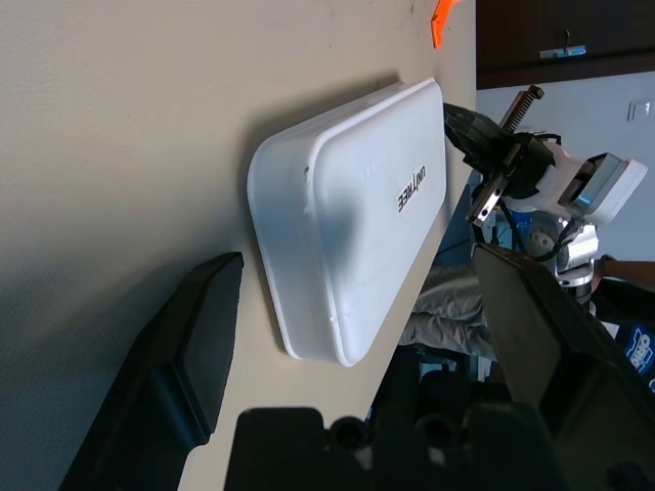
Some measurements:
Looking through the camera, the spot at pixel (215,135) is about 13 cm away.
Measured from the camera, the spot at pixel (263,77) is 14 cm away.
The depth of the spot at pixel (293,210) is 13 cm.
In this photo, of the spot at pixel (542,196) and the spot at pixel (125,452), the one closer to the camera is the spot at pixel (125,452).
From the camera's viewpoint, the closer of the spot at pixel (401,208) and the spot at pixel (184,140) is the spot at pixel (184,140).
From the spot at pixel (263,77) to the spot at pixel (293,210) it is 5 cm.
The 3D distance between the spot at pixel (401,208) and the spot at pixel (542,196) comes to 27 cm.
